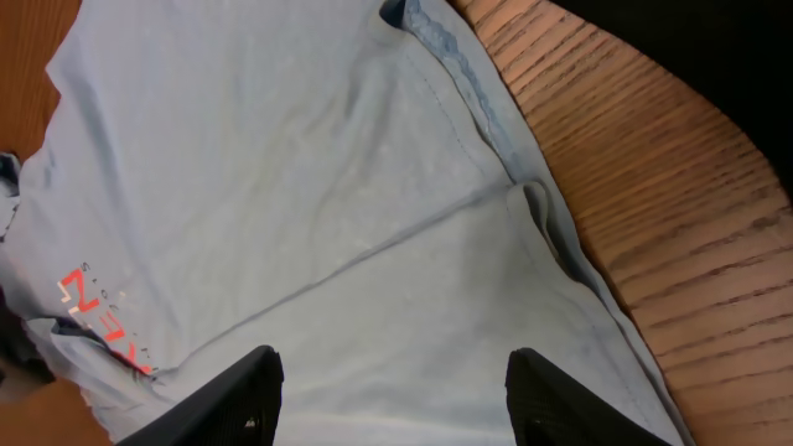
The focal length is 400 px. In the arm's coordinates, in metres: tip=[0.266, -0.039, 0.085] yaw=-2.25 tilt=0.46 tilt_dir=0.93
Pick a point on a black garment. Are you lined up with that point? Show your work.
Black garment: pixel (720, 41)
Spot straight below the gripper: (492, 217)
Gap right in the picture ≈ 0.059 m
Gap up in the picture ≈ 0.070 m
Picture right, in the arm's axes = (cos(yaw), sin(yaw)) = (cos(-2.25), sin(-2.25)) = (-0.628, -0.778)
Picture up, in the arm's axes = (-sin(yaw), cos(yaw)) = (0.778, -0.628)
Move = gap right × picture right + gap up × picture up = 0.059 × (-0.628, -0.778) + 0.070 × (0.778, -0.628) = (0.017, -0.090) m
Target = tip + move = (0.266, -0.039) + (0.017, -0.090) = (0.283, -0.129) m
Distance to move = √(0.017² + (-0.090)²) = 0.092 m
Lined up (within 0.02 m)? 0.092 ≥ 0.02, so no
